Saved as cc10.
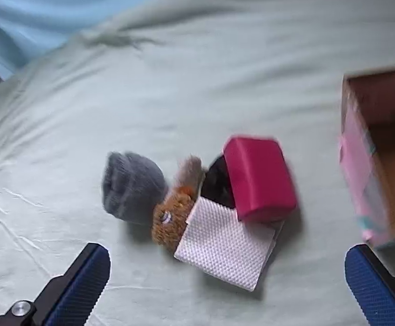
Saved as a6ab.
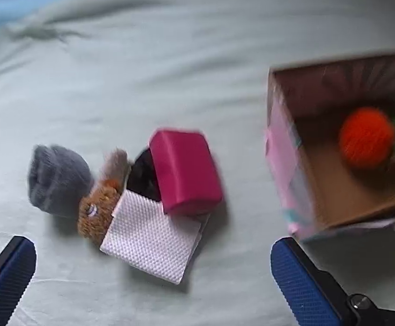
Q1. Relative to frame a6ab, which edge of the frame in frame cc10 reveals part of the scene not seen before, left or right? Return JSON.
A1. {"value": "left"}

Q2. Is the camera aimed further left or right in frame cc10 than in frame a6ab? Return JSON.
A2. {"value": "left"}

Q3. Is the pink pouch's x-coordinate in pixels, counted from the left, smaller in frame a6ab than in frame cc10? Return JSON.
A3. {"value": "yes"}

